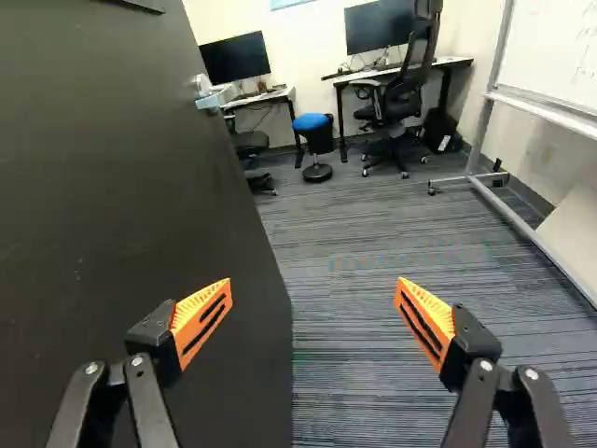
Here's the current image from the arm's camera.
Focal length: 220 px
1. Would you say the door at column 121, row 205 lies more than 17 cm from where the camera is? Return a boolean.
true
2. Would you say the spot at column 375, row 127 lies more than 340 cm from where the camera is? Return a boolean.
false
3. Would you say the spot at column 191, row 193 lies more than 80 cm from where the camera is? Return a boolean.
false
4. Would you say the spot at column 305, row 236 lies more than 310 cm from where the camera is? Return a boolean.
false
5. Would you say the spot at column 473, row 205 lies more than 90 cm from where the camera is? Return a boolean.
true
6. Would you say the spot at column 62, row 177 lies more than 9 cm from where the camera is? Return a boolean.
true
